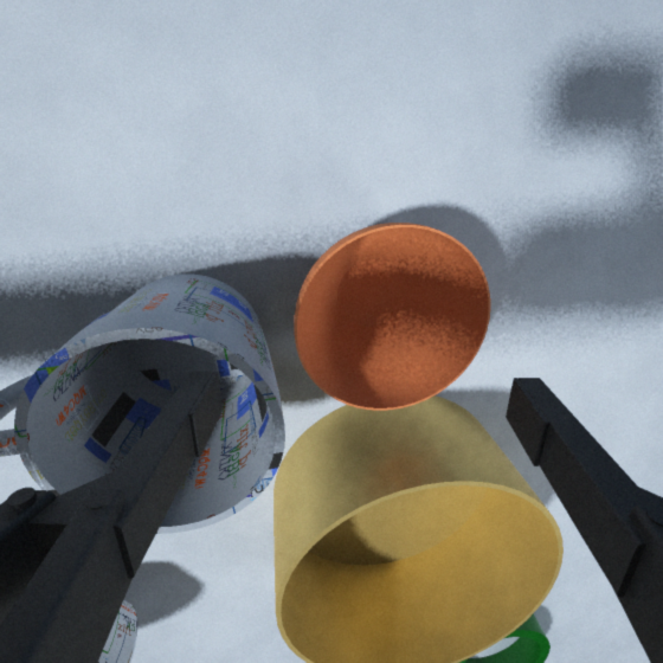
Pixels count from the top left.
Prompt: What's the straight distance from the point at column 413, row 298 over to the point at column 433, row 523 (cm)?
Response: 18.7

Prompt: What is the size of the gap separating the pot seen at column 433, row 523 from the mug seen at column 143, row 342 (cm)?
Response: 4.5

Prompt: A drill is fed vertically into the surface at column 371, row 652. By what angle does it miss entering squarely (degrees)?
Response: 90

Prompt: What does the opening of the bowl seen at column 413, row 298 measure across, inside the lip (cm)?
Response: 9.0

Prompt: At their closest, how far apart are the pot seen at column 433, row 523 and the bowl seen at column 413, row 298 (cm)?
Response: 2.2

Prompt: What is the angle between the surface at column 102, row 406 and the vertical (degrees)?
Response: 6

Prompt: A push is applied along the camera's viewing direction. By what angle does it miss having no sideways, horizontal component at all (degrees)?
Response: 26

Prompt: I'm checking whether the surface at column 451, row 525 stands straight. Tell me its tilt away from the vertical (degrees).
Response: 89

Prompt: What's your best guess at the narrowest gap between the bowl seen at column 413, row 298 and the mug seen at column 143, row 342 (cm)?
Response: 1.2

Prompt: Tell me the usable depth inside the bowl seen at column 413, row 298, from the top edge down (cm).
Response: 4.4

